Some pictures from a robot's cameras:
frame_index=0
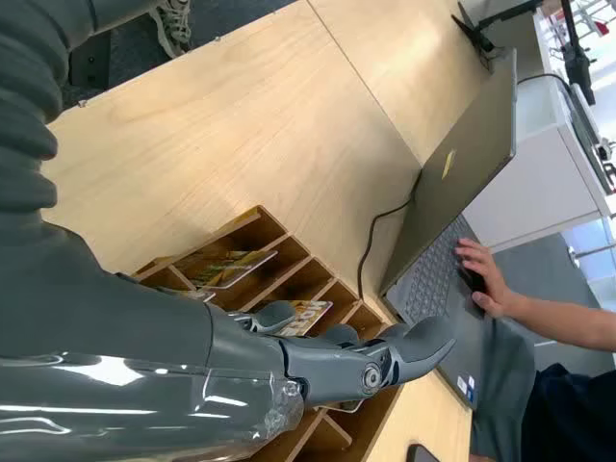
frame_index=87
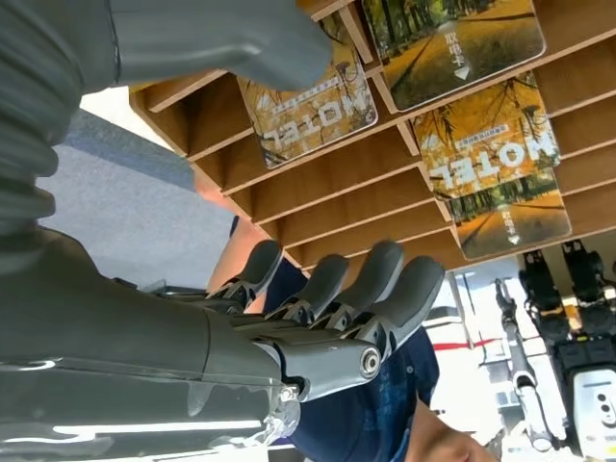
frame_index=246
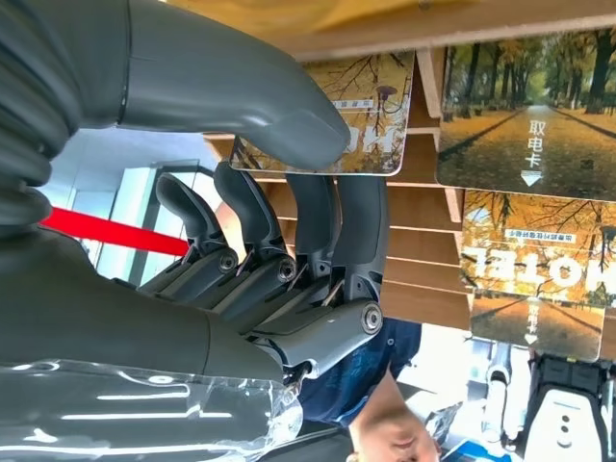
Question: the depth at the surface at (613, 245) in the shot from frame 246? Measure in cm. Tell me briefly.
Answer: Somewhere near 12.5 centimetres.

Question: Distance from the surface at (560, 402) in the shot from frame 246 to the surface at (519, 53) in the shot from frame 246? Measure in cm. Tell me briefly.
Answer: They're about 201.9 centimetres apart.

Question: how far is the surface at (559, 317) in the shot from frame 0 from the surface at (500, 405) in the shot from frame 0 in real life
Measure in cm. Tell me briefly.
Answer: That's roughly 21.0 centimetres.

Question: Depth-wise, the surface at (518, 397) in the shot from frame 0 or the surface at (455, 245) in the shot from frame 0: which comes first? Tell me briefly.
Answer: The surface at (455, 245) in the shot from frame 0.

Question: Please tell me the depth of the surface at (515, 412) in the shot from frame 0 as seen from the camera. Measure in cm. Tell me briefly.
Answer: Estimated at 77.2 centimetres.

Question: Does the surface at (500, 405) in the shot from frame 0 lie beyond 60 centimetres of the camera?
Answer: yes

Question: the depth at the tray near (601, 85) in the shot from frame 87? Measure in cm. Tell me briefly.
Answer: 16.2 centimetres, roughly.

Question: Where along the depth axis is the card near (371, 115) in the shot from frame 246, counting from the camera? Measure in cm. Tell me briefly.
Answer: Maybe 12.0 centimetres.

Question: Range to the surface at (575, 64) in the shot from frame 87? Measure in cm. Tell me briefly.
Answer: The camera is 16.8 centimetres from the surface at (575, 64) in the shot from frame 87.

